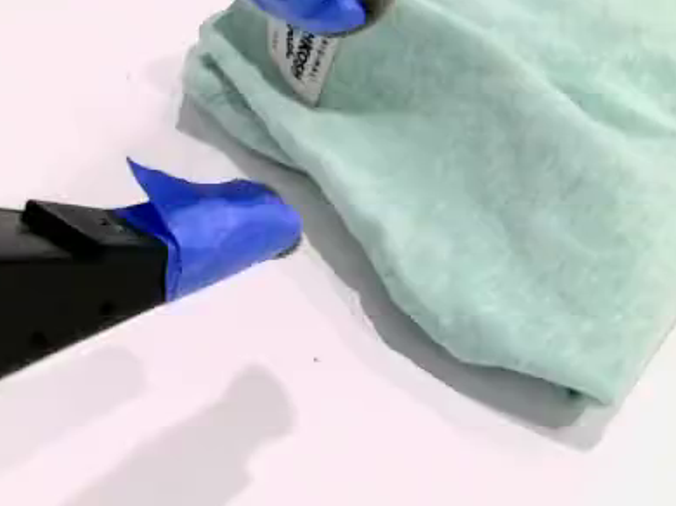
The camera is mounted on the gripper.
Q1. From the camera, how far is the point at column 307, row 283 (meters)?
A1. 0.15

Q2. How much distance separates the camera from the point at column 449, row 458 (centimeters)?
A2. 13

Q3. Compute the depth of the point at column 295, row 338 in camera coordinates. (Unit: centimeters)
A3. 15

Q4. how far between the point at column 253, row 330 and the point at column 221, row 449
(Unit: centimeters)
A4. 3

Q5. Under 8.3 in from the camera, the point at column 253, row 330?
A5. yes

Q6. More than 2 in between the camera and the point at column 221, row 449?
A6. yes

